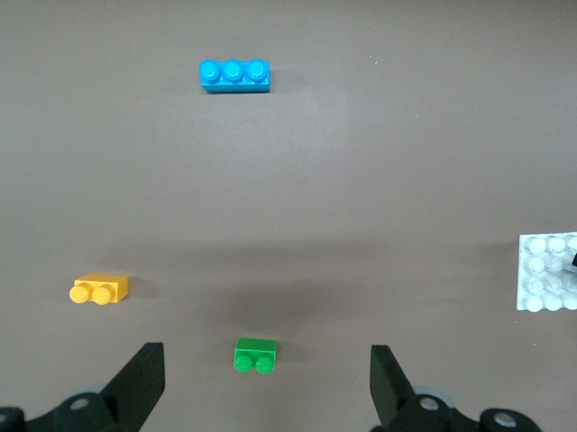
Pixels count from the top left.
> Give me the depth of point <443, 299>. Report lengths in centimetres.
57.0
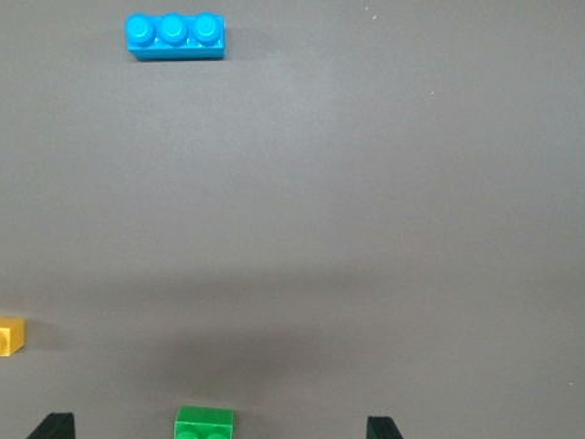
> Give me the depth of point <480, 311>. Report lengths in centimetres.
57.8
